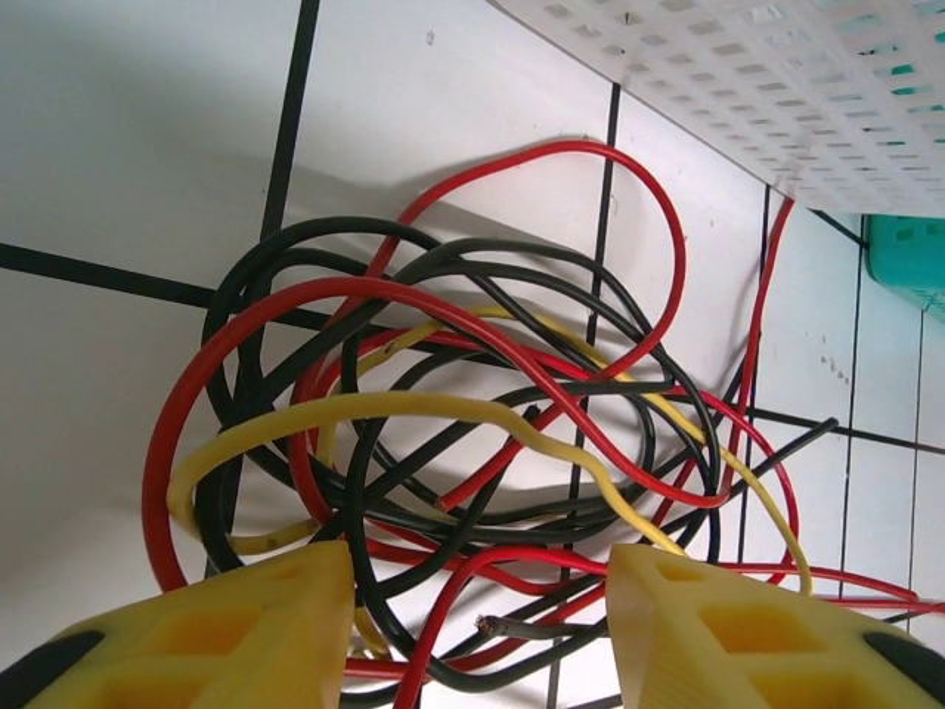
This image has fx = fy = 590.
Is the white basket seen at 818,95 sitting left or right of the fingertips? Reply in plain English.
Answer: Compared with the jaws, the white basket seen at 818,95 is off to the right.
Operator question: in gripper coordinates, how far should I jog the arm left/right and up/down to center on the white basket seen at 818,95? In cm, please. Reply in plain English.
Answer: Aligning the claw with the white basket seen at 818,95 in the gripper's frame takes 9.1 centimetres right and 6.6 centimetres up.
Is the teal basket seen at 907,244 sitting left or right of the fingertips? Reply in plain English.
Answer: Compared with the jaws, the teal basket seen at 907,244 is off to the right.
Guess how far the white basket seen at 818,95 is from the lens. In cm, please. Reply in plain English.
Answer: From the lens, the white basket seen at 818,95 is about 15.5 centimetres away.
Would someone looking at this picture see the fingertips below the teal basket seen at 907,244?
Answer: Yes.
